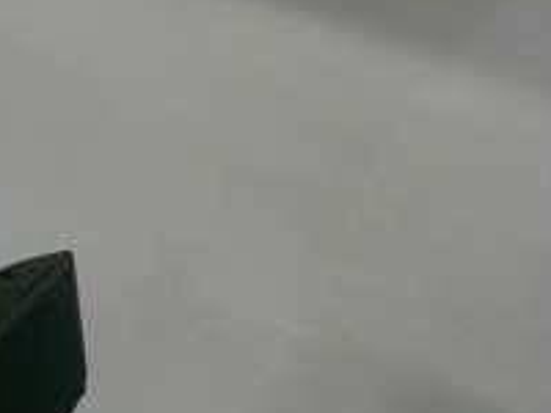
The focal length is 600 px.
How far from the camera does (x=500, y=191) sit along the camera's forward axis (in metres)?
0.161

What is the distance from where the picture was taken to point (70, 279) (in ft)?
0.296

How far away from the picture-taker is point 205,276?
0.155 metres

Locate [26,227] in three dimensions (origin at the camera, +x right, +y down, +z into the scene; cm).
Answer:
(-7.1, 0.6, 17.1)

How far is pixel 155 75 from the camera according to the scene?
200 millimetres

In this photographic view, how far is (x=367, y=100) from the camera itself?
184mm

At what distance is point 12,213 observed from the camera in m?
0.174

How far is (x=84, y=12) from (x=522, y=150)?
159 millimetres

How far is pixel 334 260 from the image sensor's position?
6.07 inches

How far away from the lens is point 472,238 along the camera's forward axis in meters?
0.153

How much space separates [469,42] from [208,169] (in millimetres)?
93

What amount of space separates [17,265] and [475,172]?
0.400 feet

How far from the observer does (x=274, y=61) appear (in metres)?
0.199

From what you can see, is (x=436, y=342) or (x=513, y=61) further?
(x=513, y=61)

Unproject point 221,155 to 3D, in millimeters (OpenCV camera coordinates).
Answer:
(-16, -15, 178)

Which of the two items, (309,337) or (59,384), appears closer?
(59,384)

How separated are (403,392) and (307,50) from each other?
0.116 m

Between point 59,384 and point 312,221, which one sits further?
point 312,221

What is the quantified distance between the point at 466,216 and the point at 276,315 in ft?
0.186

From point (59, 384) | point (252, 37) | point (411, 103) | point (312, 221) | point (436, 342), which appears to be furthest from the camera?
point (252, 37)

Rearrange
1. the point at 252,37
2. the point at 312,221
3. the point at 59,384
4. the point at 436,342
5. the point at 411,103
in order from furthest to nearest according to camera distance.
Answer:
the point at 252,37, the point at 411,103, the point at 312,221, the point at 436,342, the point at 59,384

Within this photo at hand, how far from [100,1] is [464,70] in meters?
0.133

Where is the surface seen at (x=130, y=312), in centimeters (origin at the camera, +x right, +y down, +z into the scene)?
(-3.7, 2.7, 15.2)
